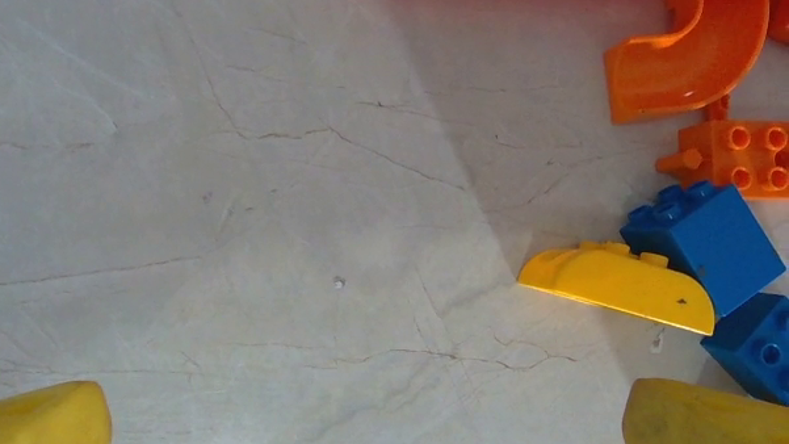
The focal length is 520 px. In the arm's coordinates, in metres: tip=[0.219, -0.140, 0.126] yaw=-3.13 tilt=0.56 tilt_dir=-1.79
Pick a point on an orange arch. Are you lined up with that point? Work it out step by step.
Orange arch: pixel (692, 49)
Going straight down, the gripper lands at: (323, 330)
Offset right in the picture ≈ 0.148 m
Offset up in the picture ≈ 0.112 m
Picture right, in the arm's axes = (cos(yaw), sin(yaw)) = (cos(-3.13), sin(-3.13)) = (-1.000, -0.012)
Picture up, in the arm's axes = (-sin(yaw), cos(yaw)) = (0.012, -1.000)
Move = offset right × picture right + offset up × picture up = 0.148 × (-1.000, -0.012) + 0.112 × (0.012, -1.000) = (-0.147, -0.114) m
Target = tip + move = (0.219, -0.140) + (-0.147, -0.114) = (0.072, -0.254) m
Distance to move = √((-0.147)² + (-0.114)²) = 0.186 m
Lined up (within 0.02 m)? 0.186 ≥ 0.02, so no
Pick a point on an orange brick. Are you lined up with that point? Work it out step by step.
Orange brick: pixel (737, 155)
Going straight down, the gripper lands at: (323, 330)
Offset right in the picture ≈ 0.162 m
Offset up in the picture ≈ 0.067 m
Picture right, in the arm's axes = (cos(yaw), sin(yaw)) = (cos(-3.13), sin(-3.13)) = (-1.000, -0.012)
Picture up, in the arm's axes = (-sin(yaw), cos(yaw)) = (0.012, -1.000)
Move = offset right × picture right + offset up × picture up = 0.162 × (-1.000, -0.012) + 0.067 × (0.012, -1.000) = (-0.161, -0.069) m
Target = tip + move = (0.219, -0.140) + (-0.161, -0.069) = (0.058, -0.209) m
Distance to move = √((-0.161)² + (-0.069)²) = 0.175 m
Lined up (within 0.02 m)? 0.175 ≥ 0.02, so no
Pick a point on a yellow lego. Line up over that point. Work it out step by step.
Yellow lego: pixel (620, 285)
Going straight down, the gripper lands at: (323, 330)
Offset right in the picture ≈ 0.102 m
Offset up in the picture ≈ 0.017 m
Picture right, in the arm's axes = (cos(yaw), sin(yaw)) = (cos(-3.13), sin(-3.13)) = (-1.000, -0.012)
Picture up, in the arm's axes = (-sin(yaw), cos(yaw)) = (0.012, -1.000)
Move = offset right × picture right + offset up × picture up = 0.102 × (-1.000, -0.012) + 0.017 × (0.012, -1.000) = (-0.102, -0.018) m
Target = tip + move = (0.219, -0.140) + (-0.102, -0.018) = (0.117, -0.158) m
Distance to move = √((-0.102)² + (-0.018)²) = 0.104 m
Already lined up (within 0.02 m)? 0.104 ≥ 0.02, so no
